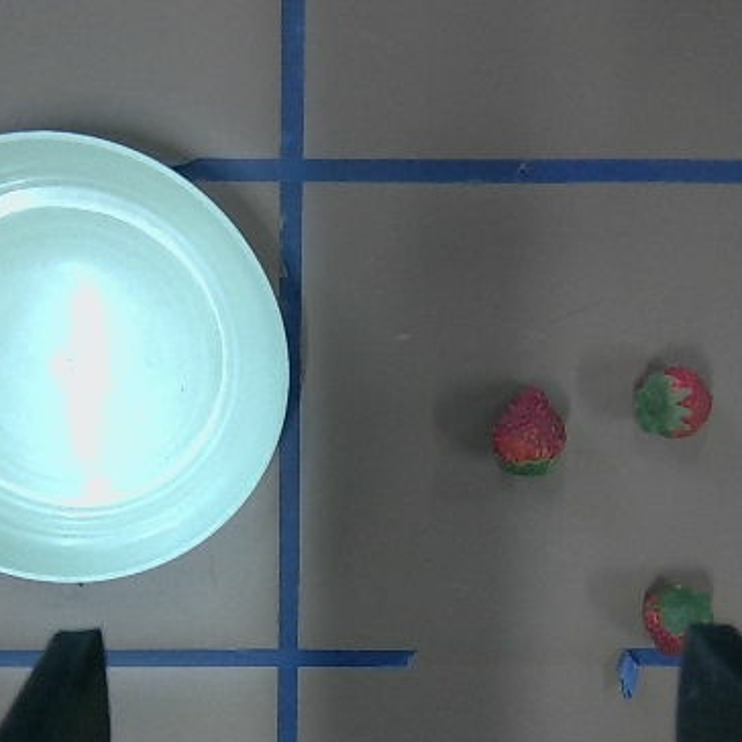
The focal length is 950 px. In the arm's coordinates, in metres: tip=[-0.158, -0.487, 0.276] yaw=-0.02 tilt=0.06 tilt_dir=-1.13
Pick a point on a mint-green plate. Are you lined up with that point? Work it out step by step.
Mint-green plate: pixel (58, 351)
Going straight down, the gripper lands at: (343, 344)
Error right in the picture ≈ -0.127 m
Error up in the picture ≈ 0.001 m
Picture right, in the arm's axes = (cos(yaw), sin(yaw)) = (cos(-0.02), sin(-0.02)) = (1.000, -0.020)
Picture up, in the arm's axes = (-sin(yaw), cos(yaw)) = (0.020, 1.000)
Move = error right × picture right + error up × picture up = -0.127 × (1.000, -0.020) + 0.001 × (0.020, 1.000) = (-0.127, 0.004) m
Target = tip + move = (-0.158, -0.487) + (-0.127, 0.004) = (-0.285, -0.483) m
Distance to move = √((-0.127)² + 0.004²) = 0.127 m
Lined up (within 0.02 m)? 0.127 ≥ 0.02, so no
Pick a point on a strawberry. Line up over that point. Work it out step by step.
Strawberry: pixel (531, 435)
Going straight down, the gripper lands at: (343, 344)
Error right in the picture ≈ 0.081 m
Error up in the picture ≈ -0.037 m
Picture right, in the arm's axes = (cos(yaw), sin(yaw)) = (cos(-0.02), sin(-0.02)) = (1.000, -0.020)
Picture up, in the arm's axes = (-sin(yaw), cos(yaw)) = (0.020, 1.000)
Move = error right × picture right + error up × picture up = 0.081 × (1.000, -0.020) + (-0.037) × (0.020, 1.000) = (0.080, -0.039) m
Target = tip + move = (-0.158, -0.487) + (0.080, -0.039) = (-0.078, -0.526) m
Distance to move = √(0.080² + (-0.039)²) = 0.089 m
Already lined up (within 0.02 m)? 0.089 ≥ 0.02, so no
